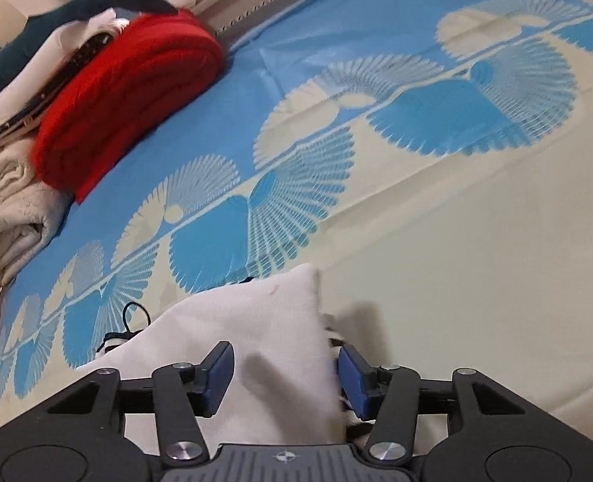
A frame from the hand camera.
Operator: Of point (180, 240) and the bed at (497, 246), which one is farther from the camera?
Robot: point (180, 240)
Operator: Could you estimate how much farther point (93, 30) is from the camera than point (461, 253)?
Robot: 0.445 m
Operator: please estimate depth for point (138, 116)
Robot: 0.748 m
Operator: Give the 3D distance separating the bed at (497, 246) and point (423, 133).
Robot: 0.149 m
